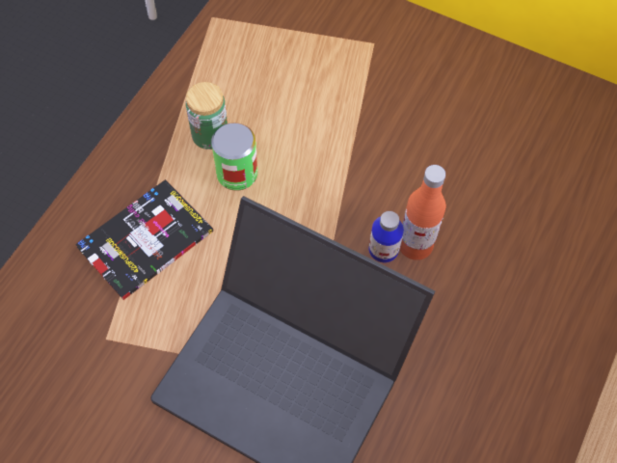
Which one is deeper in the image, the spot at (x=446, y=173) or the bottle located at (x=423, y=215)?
the spot at (x=446, y=173)
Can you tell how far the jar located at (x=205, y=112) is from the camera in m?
1.44 m
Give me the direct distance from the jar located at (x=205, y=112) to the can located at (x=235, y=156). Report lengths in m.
0.10 m
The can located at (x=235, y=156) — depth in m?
1.41 m
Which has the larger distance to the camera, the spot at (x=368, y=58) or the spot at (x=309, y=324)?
the spot at (x=368, y=58)
